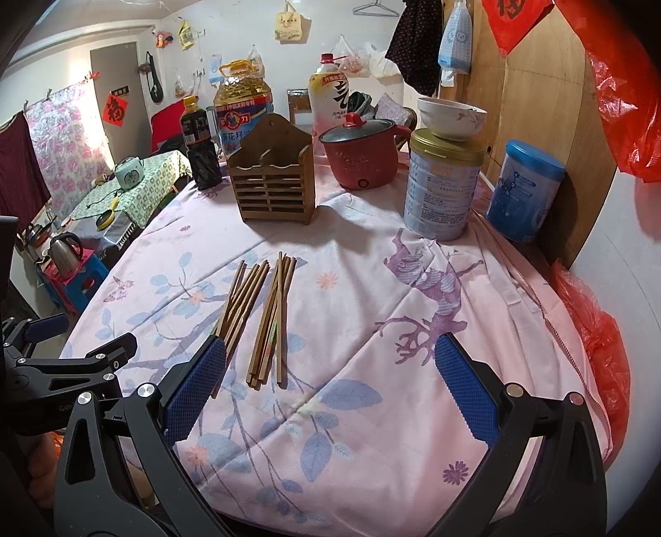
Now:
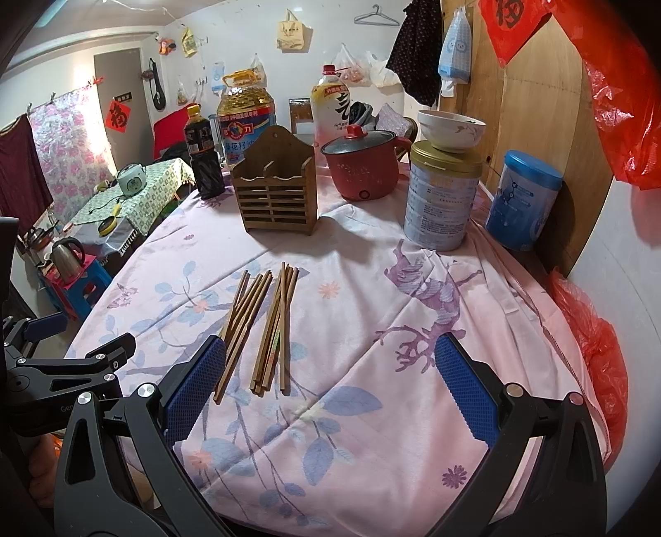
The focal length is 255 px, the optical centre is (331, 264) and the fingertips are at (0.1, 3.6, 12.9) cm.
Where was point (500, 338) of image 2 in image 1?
[502, 330]
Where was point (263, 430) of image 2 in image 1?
[260, 425]
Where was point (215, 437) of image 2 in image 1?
[211, 432]
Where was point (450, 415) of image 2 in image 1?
[450, 410]
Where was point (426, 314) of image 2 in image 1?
[426, 304]
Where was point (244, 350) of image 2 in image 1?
[240, 343]
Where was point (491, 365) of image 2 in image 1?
[492, 361]
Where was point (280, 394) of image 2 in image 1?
[277, 387]
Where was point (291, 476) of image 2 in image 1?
[288, 473]
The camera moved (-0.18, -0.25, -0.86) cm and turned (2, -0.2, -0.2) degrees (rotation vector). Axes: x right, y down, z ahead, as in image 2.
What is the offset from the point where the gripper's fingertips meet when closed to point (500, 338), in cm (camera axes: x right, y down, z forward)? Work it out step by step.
In image 1: (502, 330)
Lens distortion: too large to triangulate
Depth: about 27.0 cm
Right of the camera: about 22.3 cm
Down from the camera: about 9.8 cm
From the fingertips = (right, down, depth) - fingertips = (22.3, 9.8, 27.0) - (0.1, 3.6, 12.9) = (22.2, 6.2, 14.1) cm
Between the fingers? no
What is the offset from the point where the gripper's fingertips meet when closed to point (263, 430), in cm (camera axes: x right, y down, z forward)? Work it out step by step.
In image 1: (260, 425)
Lens distortion: too large to triangulate
Depth: about 22.0 cm
Right of the camera: about -7.1 cm
Down from the camera: about 17.6 cm
From the fingertips = (right, down, depth) - fingertips = (-7.1, 17.6, 22.0) - (0.1, 3.6, 12.9) = (-7.2, 14.0, 9.1) cm
Between the fingers? no
